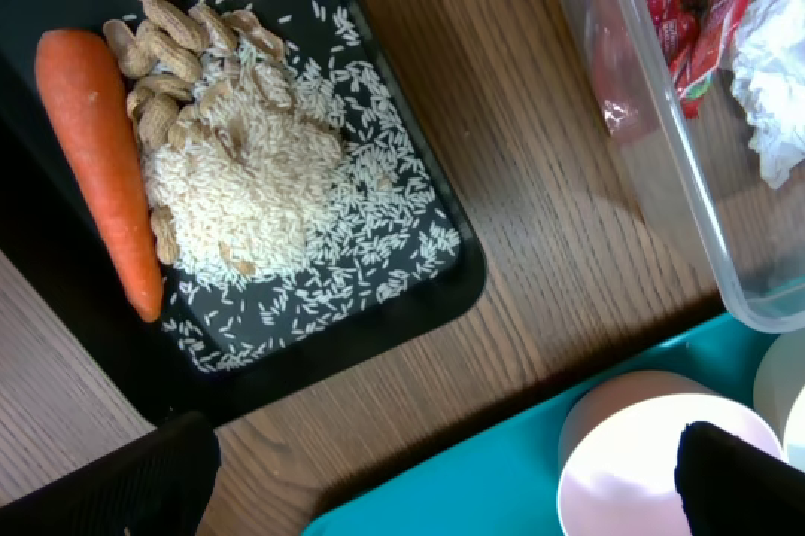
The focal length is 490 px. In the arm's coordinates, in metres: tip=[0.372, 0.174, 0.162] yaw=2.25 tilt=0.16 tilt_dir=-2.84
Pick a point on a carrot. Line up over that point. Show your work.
Carrot: pixel (81, 88)
Going straight down, the gripper lands at: (429, 238)
Error right in the picture: about -0.145 m
Error up in the picture: about 0.071 m
Picture right, in the arm's axes = (cos(yaw), sin(yaw)) = (cos(2.25), sin(2.25)) = (-0.628, 0.778)
Picture up, in the arm's axes = (-sin(yaw), cos(yaw)) = (-0.778, -0.628)
Move = error right * picture right + error up * picture up = -0.145 * (-0.628, 0.778) + 0.071 * (-0.778, -0.628) = (0.036, -0.157) m
Target = tip + move = (0.372, 0.174) + (0.036, -0.157) = (0.408, 0.017) m
Length of the move = sqrt(0.036^2 + (-0.157)^2) = 0.161 m
Lined up before the move (within 0.02 m)? 0.161 >= 0.02, so no
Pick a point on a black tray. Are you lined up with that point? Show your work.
Black tray: pixel (27, 207)
Going straight down, the gripper lands at: (429, 238)
Error right in the picture: about -0.188 m
Error up in the picture: about 0.018 m
Picture right, in the arm's axes = (cos(yaw), sin(yaw)) = (cos(2.25), sin(2.25)) = (-0.628, 0.778)
Picture up, in the arm's axes = (-sin(yaw), cos(yaw)) = (-0.778, -0.628)
Move = error right * picture right + error up * picture up = -0.188 * (-0.628, 0.778) + 0.018 * (-0.778, -0.628) = (0.104, -0.158) m
Target = tip + move = (0.372, 0.174) + (0.104, -0.158) = (0.476, 0.016) m
Length of the move = sqrt(0.104^2 + (-0.158)^2) = 0.189 m
Lined up (within 0.02 m)? 0.189 >= 0.02, so no
